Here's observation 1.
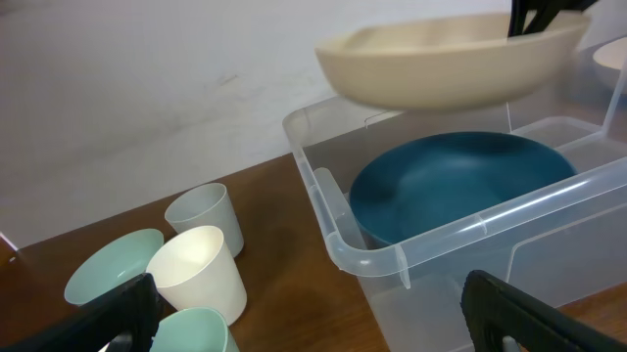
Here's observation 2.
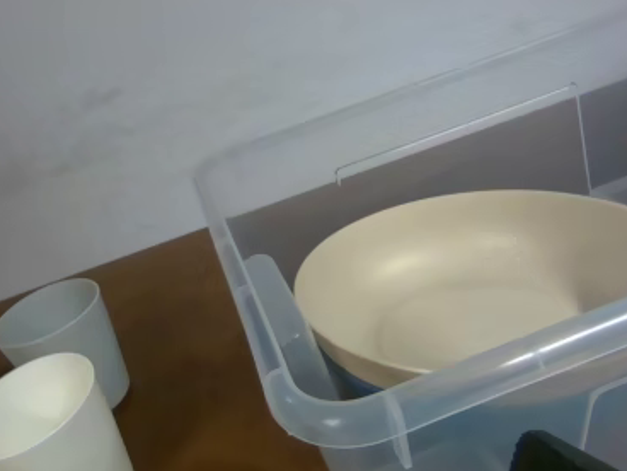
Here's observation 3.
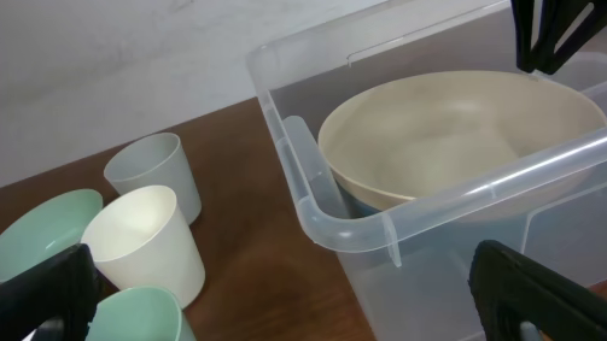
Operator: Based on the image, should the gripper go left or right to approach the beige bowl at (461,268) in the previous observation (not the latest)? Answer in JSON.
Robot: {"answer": "right"}
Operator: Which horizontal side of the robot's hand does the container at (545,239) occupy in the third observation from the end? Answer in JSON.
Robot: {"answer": "right"}
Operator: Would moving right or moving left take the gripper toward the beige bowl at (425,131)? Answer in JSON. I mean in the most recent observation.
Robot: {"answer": "right"}
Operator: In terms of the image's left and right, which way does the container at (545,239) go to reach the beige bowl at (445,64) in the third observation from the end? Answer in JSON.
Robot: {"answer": "left"}
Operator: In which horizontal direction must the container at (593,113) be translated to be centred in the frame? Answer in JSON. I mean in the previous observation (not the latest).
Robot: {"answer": "left"}
